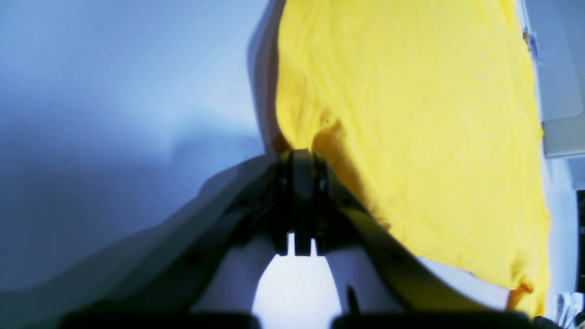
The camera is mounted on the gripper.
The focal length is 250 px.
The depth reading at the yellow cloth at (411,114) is 0.198 m.
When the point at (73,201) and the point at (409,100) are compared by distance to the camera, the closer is the point at (73,201).
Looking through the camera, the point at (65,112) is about 0.079 m away.
